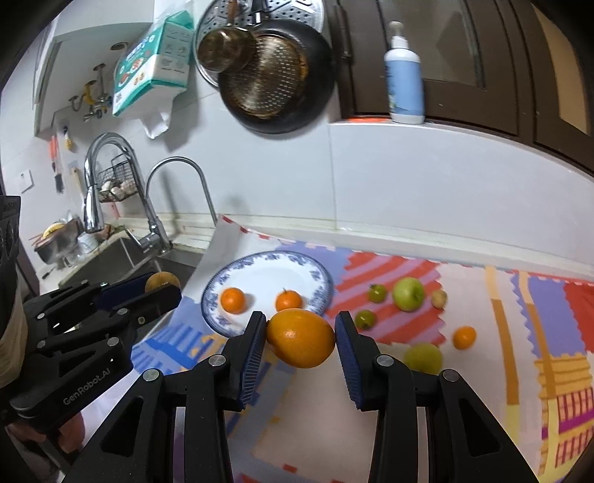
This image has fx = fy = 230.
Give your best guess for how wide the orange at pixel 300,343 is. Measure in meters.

0.036 m

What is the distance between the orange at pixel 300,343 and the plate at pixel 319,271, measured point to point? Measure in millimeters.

292 mm

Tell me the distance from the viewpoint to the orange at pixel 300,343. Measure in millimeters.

104 mm

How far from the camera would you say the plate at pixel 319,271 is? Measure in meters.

0.394 m

